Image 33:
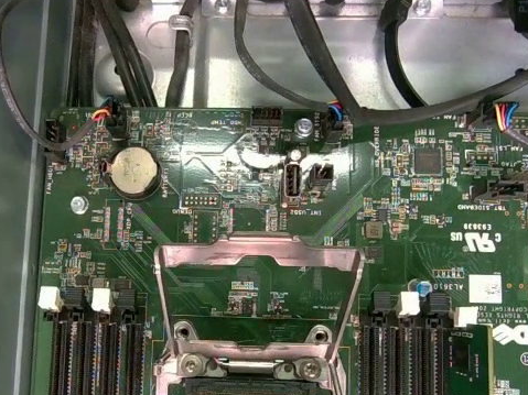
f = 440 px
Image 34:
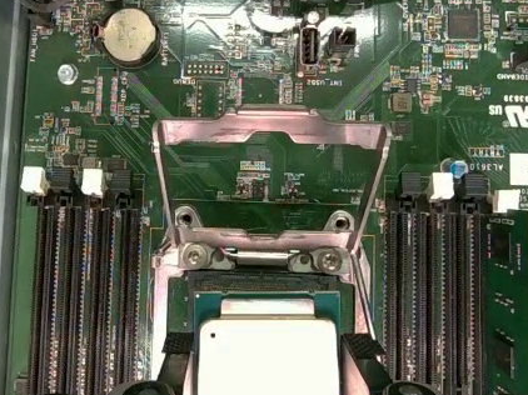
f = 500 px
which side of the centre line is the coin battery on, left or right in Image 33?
Left
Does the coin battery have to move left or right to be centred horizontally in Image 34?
Right
